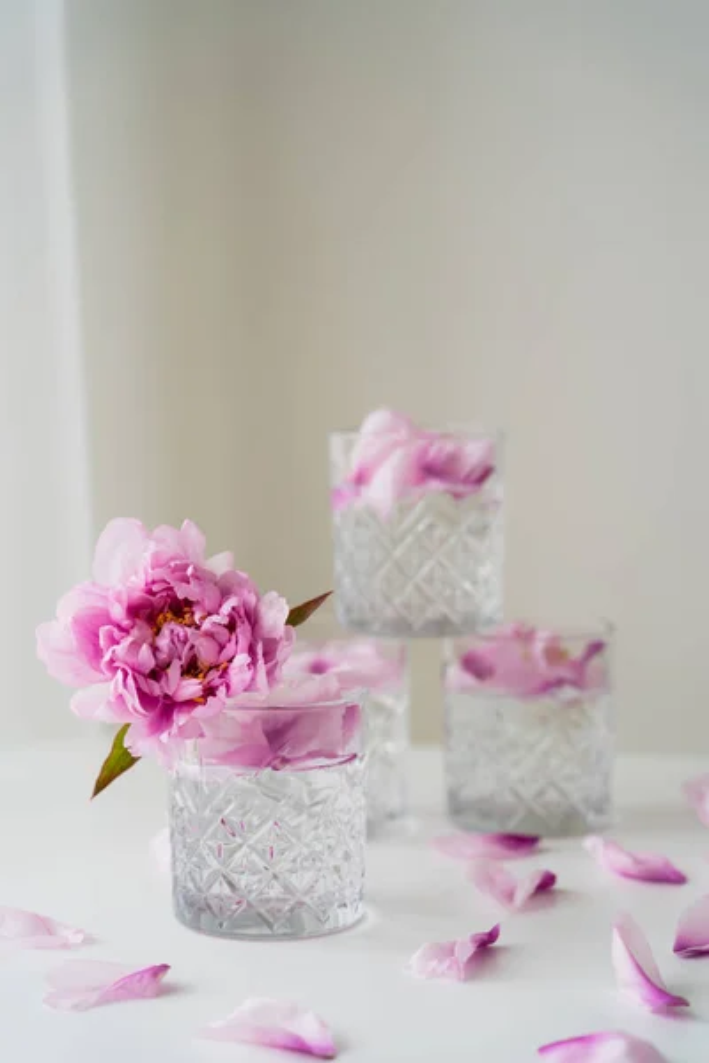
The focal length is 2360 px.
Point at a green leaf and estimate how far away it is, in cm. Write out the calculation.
Pixel: (116, 762)
Edge pixels: (93, 798), (130, 725)
Apparent size = √((130 − 93)² + (798 − 725)²) = 82 px
Actual size ≈ 3.4 cm
Distance from the camera = focal length × actual size ÷ apparent size = 2360 × 3.4 ÷ 82 = 97.9 cm
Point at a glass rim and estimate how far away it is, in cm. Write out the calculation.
Pixel: (428, 431)
Edge pixels: (328, 434), (504, 433)
Apparent size = √((504 − 328)² + (434 − 433)²) = 176 px
Actual size ≈ 8.9 cm
Distance from the camera = focal length × actual size ÷ apparent size = 2360 × 8.9 ÷ 176 = 119.3 cm
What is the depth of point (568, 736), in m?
1.187
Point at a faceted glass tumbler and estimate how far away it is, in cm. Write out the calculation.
Pixel: (268, 845)
Edge pixels: (172, 847), (364, 844)
Apparent size = √((364 − 172)² + (847 − 844)²) = 192 px
Actual size ≈ 8.1 cm
Distance from the camera = focal length × actual size ÷ apparent size = 2360 × 8.1 ÷ 192 = 99.6 cm
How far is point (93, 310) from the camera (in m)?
1.541
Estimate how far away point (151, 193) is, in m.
1.563
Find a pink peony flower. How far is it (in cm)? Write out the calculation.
Pixel: (163, 635)
Edge pixels: (38, 644), (291, 628)
Apparent size = √((291 − 38)² + (644 − 628)²) = 254 px
Actual size ≈ 10.3 cm
Distance from the camera = focal length × actual size ÷ apparent size = 2360 × 10.3 ÷ 254 = 95.7 cm
